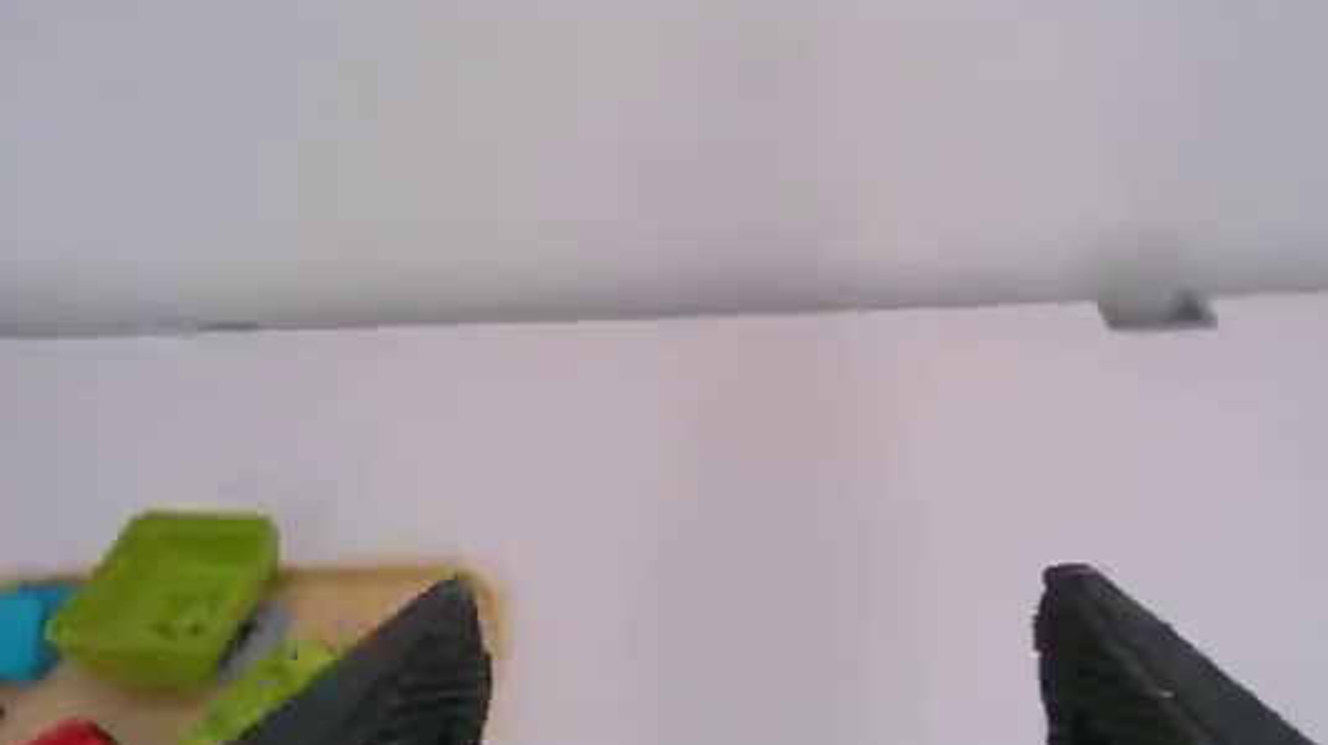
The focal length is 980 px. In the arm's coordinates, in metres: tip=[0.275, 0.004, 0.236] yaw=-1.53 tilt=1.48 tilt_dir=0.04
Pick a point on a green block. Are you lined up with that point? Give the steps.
Green block: at (171, 601)
Going straight down, the gripper lands: below the image
Error right in the image ≈ -0.249 m
Error up in the image ≈ 0.206 m
Image right, in the arm's axes = (cos(yaw), sin(yaw)) = (cos(-1.53), sin(-1.53)) = (0.041, -0.999)
Image up, in the arm's axes = (-sin(yaw), cos(yaw)) = (0.999, 0.041)
Move = error right · image right + error up · image up = -0.249 · (0.041, -0.999) + 0.206 · (0.999, 0.041) = (0.196, 0.257) m
Target = tip + move = (0.275, 0.004) + (0.196, 0.257) = (0.471, 0.261) m
Distance to move = √(0.196² + 0.257²) = 0.323 m
Lined up (within 0.02 m)? 0.323 ≥ 0.02, so no
